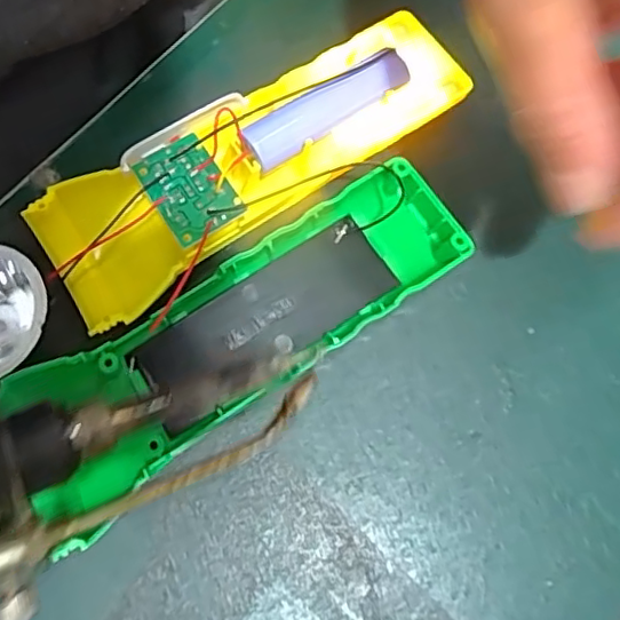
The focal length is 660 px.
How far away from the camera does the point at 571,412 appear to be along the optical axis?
244mm

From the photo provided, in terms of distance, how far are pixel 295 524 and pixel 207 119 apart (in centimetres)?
13.7

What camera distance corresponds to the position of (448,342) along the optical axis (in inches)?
9.67

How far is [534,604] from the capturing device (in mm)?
234

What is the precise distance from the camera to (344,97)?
0.764 feet

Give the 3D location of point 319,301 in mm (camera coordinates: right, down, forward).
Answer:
(2, -6, 240)

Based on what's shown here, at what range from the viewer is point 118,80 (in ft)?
0.911

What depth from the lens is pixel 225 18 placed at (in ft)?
0.845

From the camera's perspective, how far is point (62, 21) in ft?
0.722

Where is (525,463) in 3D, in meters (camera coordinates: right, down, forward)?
(0.068, 0.045, 0.241)

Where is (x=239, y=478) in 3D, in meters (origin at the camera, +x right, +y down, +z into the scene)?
(-0.025, 0.051, 0.233)

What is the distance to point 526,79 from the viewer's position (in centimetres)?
16.0

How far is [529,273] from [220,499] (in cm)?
13.3

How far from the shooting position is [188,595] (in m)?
0.226
